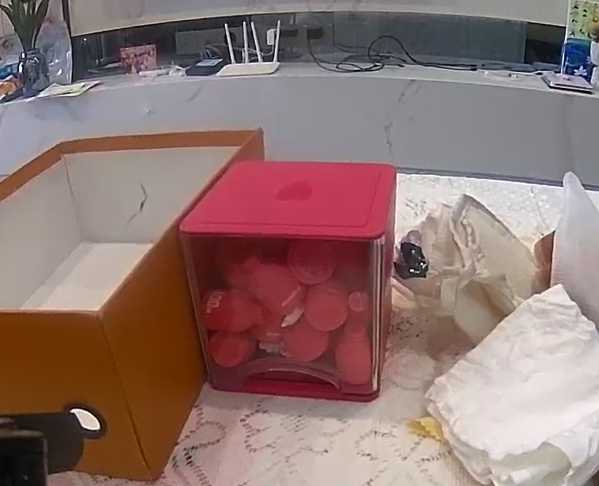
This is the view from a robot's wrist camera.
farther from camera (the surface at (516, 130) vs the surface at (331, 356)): The surface at (516, 130)
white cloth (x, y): (537, 413)
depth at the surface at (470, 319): 36.4 cm
